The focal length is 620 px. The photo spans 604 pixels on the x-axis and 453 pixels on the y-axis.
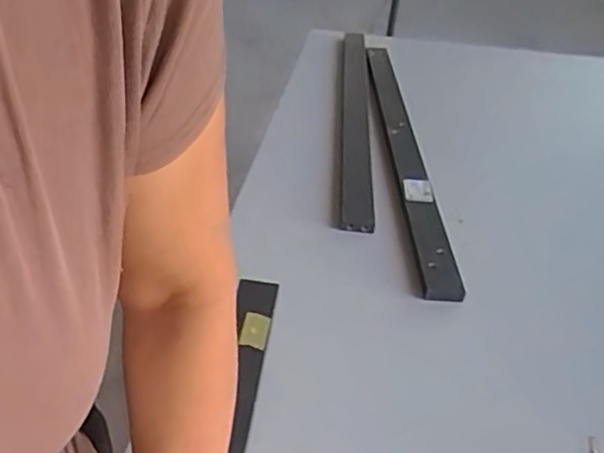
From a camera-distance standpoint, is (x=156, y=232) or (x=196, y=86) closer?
(x=196, y=86)

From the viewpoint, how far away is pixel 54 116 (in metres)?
0.216

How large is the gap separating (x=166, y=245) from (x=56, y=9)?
17.5 cm

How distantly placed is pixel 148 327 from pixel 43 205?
0.195 metres

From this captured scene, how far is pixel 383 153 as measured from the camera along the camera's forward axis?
121.0cm

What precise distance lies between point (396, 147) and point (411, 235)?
321mm

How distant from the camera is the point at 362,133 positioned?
1255 mm

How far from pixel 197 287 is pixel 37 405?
15.8cm

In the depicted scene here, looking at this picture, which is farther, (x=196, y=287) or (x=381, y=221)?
(x=381, y=221)

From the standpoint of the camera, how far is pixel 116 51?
0.223 m

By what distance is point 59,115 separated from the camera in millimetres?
217

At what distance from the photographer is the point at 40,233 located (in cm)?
22.0

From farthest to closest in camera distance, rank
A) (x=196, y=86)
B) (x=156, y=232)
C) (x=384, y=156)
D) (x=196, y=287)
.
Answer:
(x=384, y=156)
(x=196, y=287)
(x=156, y=232)
(x=196, y=86)

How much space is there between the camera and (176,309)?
39.2 cm

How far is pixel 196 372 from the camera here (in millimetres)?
406

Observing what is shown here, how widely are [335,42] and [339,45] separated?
0.084 ft

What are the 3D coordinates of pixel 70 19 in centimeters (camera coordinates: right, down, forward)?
(-7.9, -7.0, 20.9)

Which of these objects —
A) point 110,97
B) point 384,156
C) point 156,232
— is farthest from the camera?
point 384,156

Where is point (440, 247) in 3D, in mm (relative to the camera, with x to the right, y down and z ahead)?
(204, 33, 937)

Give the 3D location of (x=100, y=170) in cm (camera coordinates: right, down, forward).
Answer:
(-7.9, -2.2, 23.9)

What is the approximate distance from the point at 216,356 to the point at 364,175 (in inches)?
29.10

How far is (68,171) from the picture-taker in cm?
22.6

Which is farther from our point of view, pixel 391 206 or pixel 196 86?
pixel 391 206
